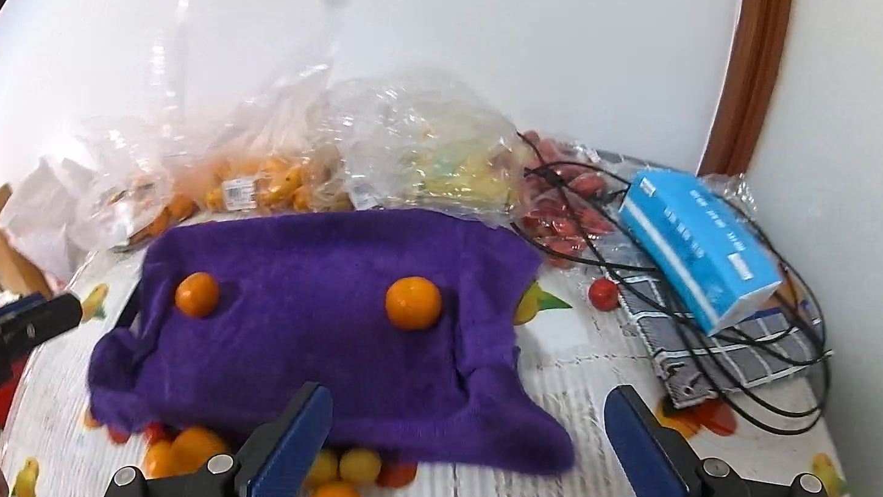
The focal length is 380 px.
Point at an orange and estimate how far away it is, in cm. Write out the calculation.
Pixel: (412, 303)
Edge pixels: (385, 305), (441, 301)
Span in the image = √((441 − 385)² + (305 − 301)²) = 56 px
Real span ≈ 4.1 cm
Distance from the camera = focal length × real span ÷ span in the image = 380 × 4.1 ÷ 56 = 27.8 cm
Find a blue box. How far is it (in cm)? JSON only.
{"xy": [710, 257], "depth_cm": 25.3}
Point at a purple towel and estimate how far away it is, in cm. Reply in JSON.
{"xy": [300, 312], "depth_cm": 28.8}
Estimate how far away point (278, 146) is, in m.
0.33
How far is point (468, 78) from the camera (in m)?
0.42
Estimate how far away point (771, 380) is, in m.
0.24
